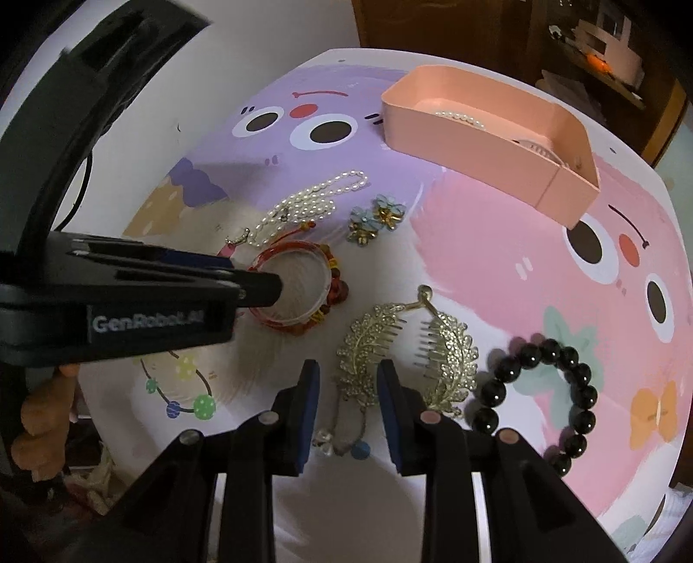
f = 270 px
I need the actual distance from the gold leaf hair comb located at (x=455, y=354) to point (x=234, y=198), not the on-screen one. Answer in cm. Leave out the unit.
20.5
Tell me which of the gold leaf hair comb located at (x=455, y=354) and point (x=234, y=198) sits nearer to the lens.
gold leaf hair comb located at (x=455, y=354)
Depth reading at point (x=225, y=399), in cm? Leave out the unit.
14.1
